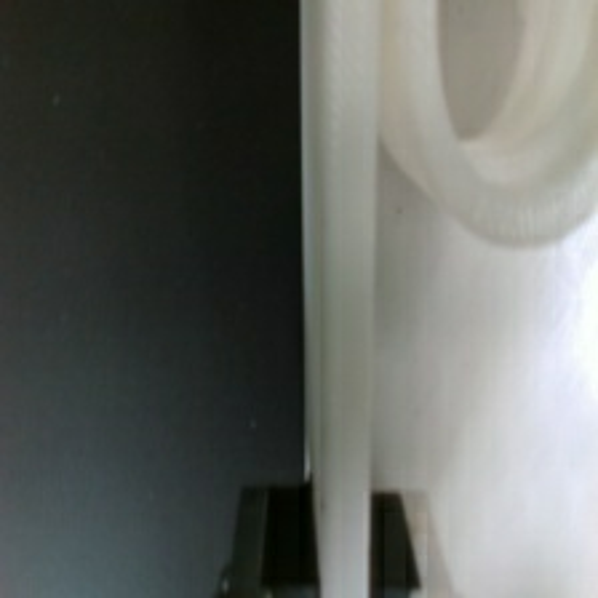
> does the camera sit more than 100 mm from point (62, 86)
No
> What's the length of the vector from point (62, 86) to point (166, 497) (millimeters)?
54 mm
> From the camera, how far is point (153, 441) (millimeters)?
95 mm
